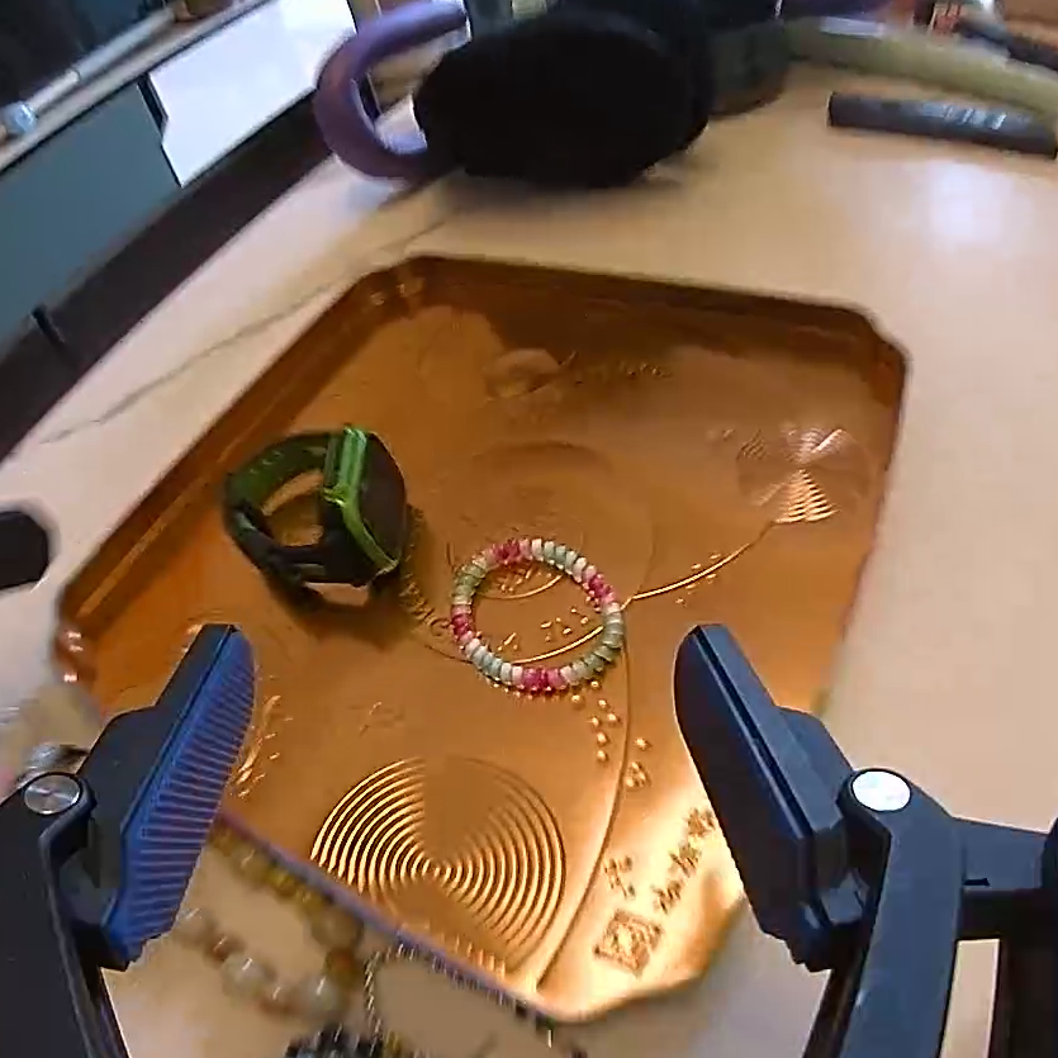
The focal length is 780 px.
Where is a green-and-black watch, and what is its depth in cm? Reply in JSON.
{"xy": [327, 516], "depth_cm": 23.9}
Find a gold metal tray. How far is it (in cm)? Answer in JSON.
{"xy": [847, 459], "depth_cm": 24.1}
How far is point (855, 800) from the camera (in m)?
0.069
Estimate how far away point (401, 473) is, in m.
0.270
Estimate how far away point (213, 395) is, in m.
0.366
